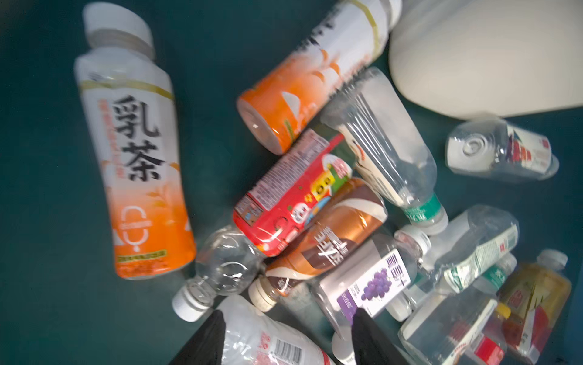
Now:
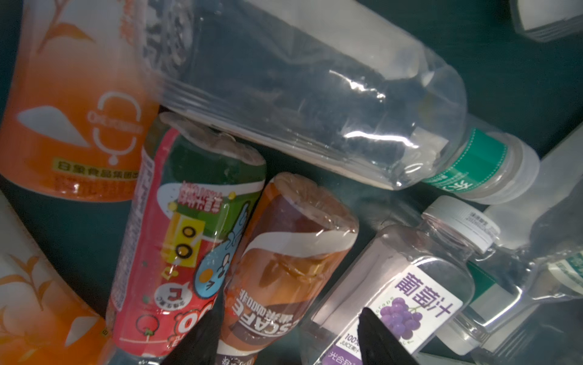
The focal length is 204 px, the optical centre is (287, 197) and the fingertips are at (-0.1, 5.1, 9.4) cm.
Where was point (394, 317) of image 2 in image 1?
[379, 281]
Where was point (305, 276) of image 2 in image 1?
[364, 225]
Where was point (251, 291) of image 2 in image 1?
[333, 228]
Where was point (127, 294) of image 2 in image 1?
[279, 201]
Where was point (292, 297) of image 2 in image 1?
[352, 236]
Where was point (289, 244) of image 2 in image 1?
[364, 206]
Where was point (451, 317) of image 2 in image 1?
[403, 290]
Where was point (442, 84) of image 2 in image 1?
[428, 169]
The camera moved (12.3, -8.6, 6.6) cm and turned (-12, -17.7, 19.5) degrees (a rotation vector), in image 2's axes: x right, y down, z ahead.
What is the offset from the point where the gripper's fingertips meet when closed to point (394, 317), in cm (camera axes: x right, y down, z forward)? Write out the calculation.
Same point in image 1: (379, 281)
Lens distortion: small
With the camera's turn undone = (379, 281) rotated by (12, 17.7, -19.5) degrees = (483, 196)
Shift in y = 196 - 317 = -121 px
Pixels from centre = 196 - 197 = -1 px
Depth = (focal length * move down - pixels from centre * move ahead) / shift = (204 * (-8.6) - (-1) * 6.6) / (-121) = (-1754.4 - (-6.6)) / (-121) = -1747.8 / (-121) = 14.4 cm
Right of the camera ≈ 7.5 cm
Down from the camera ≈ 7.9 cm
Offset = (right, down, depth) - fingertips = (7.5, 7.9, 14.4) - (-0.1, 5.1, 9.4) = (7.6, 2.8, 5.0) cm
Is that point where the fingertips would close? no
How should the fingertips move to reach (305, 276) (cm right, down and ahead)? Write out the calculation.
Same point in image 1: (364, 225)
Lens distortion: small
With the camera's turn undone = (364, 225) rotated by (12, 17.7, -19.5) degrees = (447, 139)
Shift in x = 447 - 305 = 142 px
Pixels from centre = 447 - 287 = 160 px
Depth = (focal length * move right - pixels from centre * move ahead) / shift = (204 * 12.3 - 160 * 6.6) / 142 = (2509.2 - 1056) / 142 = 1453.2 / 142 = 10.2 cm
Right of the camera ≈ 0.9 cm
Down from the camera ≈ 3.6 cm
Offset = (right, down, depth) - fingertips = (0.9, 3.6, 10.2) - (-0.1, 5.1, 9.4) = (1.0, -1.5, 0.8) cm
Is that point where the fingertips would close? maybe
